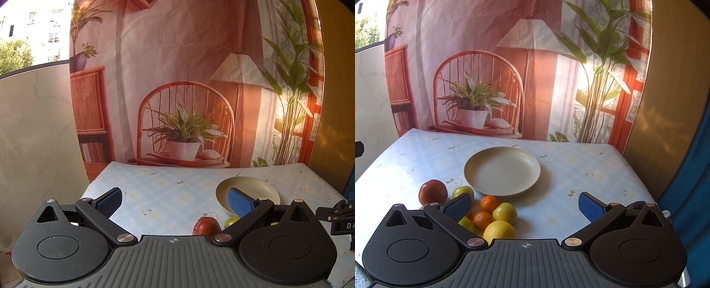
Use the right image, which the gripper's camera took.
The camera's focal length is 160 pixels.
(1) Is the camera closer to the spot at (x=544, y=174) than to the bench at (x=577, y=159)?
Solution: Yep
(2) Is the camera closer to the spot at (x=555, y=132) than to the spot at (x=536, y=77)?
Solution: Nope
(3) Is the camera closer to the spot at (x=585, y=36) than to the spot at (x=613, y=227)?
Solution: Nope
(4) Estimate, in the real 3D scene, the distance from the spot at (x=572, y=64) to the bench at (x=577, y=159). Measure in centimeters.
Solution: The spot at (x=572, y=64) and the bench at (x=577, y=159) are 35.8 centimetres apart.
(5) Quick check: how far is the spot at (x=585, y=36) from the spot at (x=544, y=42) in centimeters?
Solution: The straight-line distance between the spot at (x=585, y=36) and the spot at (x=544, y=42) is 15.5 centimetres.
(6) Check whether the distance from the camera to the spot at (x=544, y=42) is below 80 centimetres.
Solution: Yep
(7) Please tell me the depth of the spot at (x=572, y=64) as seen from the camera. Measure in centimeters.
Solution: Looking through the camera, the spot at (x=572, y=64) is about 54.1 centimetres away.
